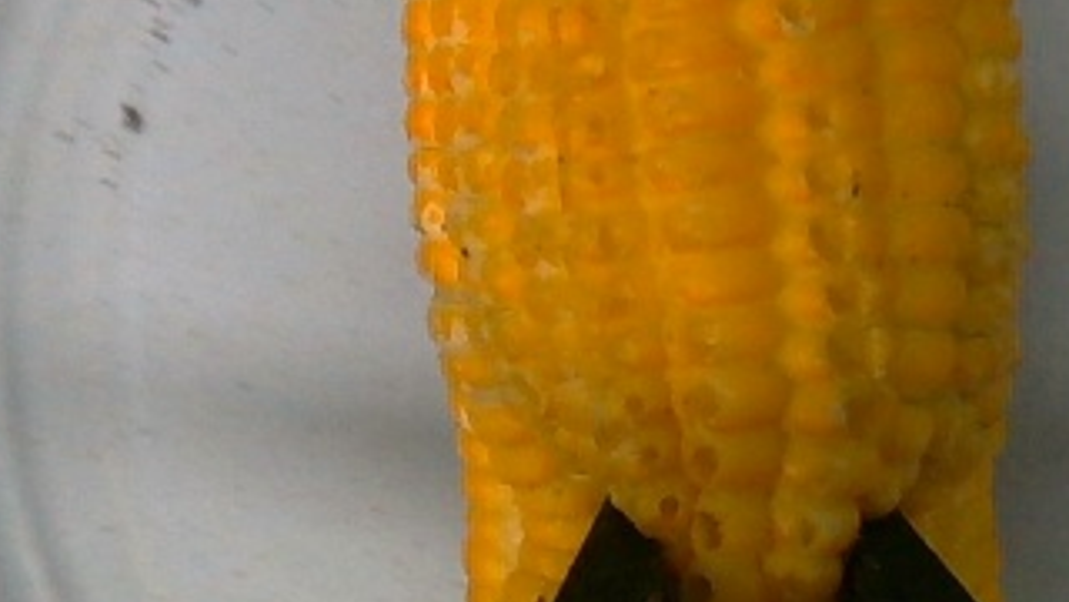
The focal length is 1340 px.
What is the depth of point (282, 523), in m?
0.157
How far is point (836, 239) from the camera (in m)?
0.089
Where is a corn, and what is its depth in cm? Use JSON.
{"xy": [716, 142], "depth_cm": 8.9}
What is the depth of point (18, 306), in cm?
15.7
